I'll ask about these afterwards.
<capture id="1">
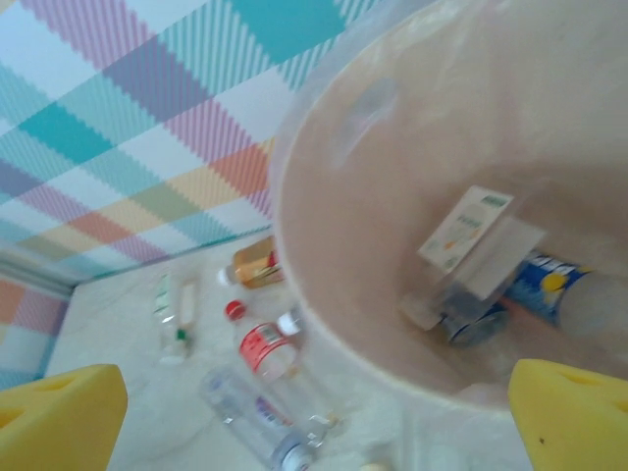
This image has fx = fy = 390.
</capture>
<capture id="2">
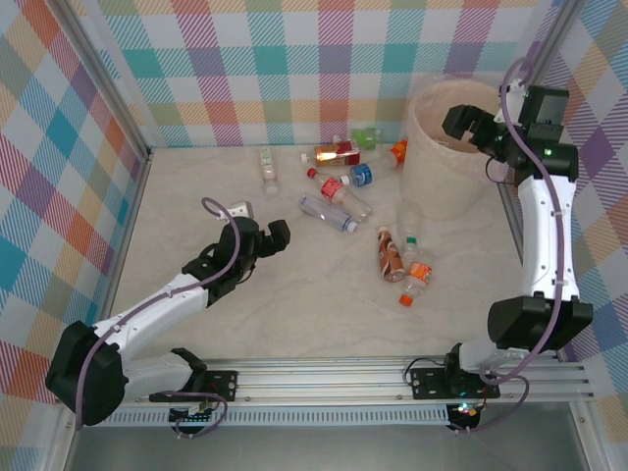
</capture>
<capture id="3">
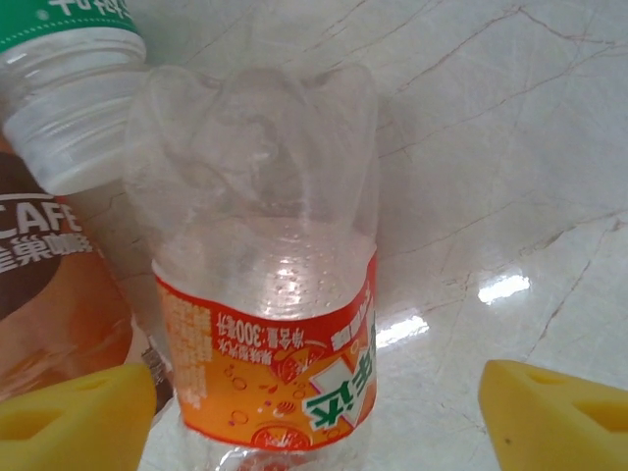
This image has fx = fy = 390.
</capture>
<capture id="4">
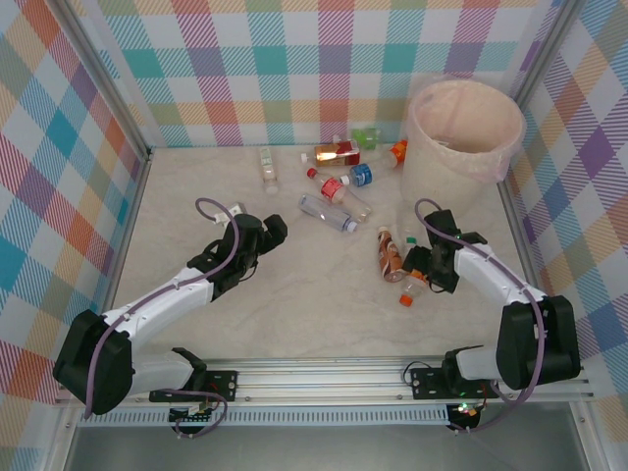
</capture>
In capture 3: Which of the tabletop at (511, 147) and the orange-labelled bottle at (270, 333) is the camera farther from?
tabletop
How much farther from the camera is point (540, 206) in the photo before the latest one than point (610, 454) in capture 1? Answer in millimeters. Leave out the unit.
52
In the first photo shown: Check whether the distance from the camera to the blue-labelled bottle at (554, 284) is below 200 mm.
Nope
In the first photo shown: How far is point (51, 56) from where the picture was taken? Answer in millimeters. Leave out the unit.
411
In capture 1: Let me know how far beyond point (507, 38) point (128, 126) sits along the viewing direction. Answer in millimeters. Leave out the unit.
227
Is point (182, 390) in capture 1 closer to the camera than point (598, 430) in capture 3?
Nope
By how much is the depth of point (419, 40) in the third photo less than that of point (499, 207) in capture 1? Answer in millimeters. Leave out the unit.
231
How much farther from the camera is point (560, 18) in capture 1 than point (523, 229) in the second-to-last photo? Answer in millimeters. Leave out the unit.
130
